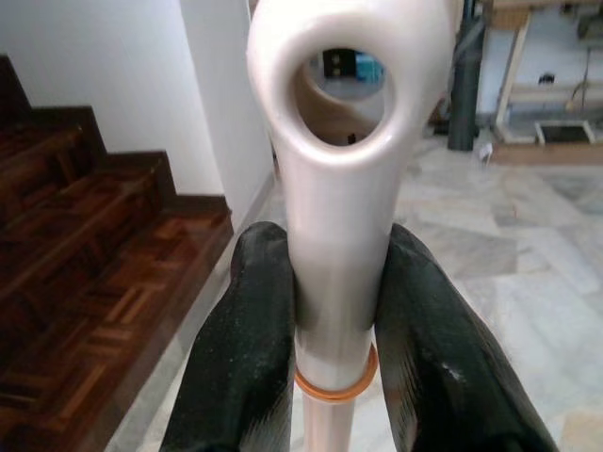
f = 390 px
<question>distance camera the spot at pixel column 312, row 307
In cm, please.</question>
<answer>8.4</answer>
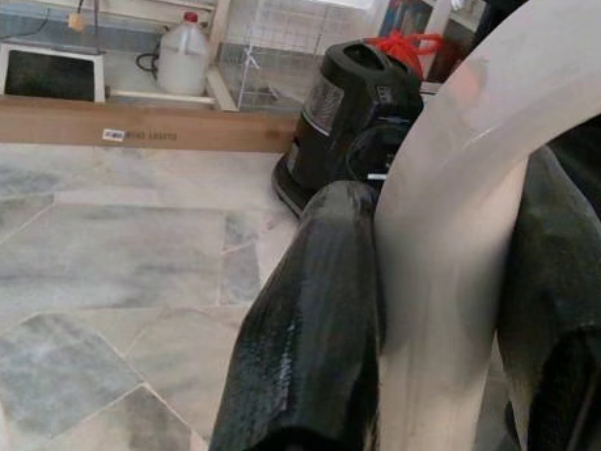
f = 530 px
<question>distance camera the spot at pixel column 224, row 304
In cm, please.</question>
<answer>103.8</answer>
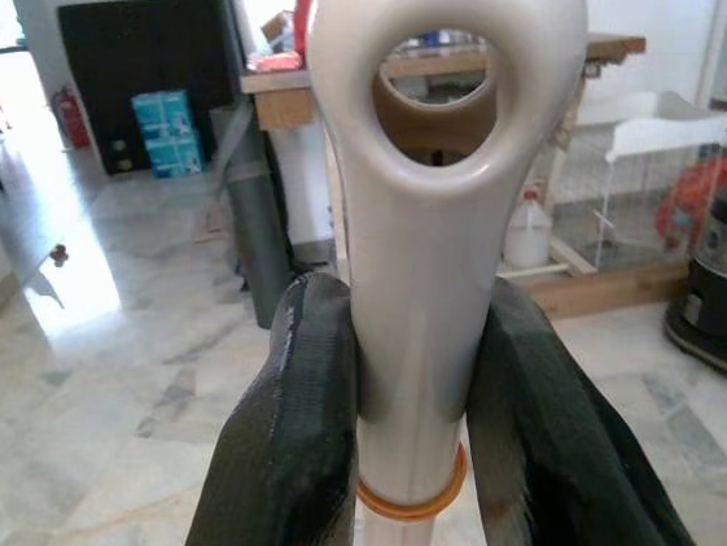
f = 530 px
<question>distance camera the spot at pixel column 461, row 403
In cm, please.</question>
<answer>8.9</answer>
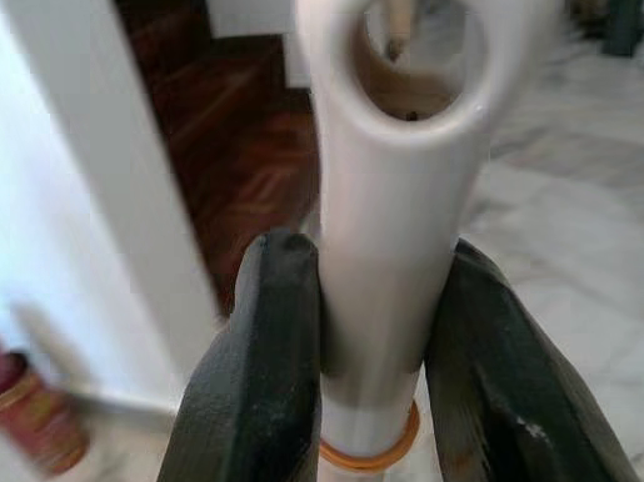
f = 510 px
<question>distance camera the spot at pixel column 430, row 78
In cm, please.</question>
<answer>6.3</answer>
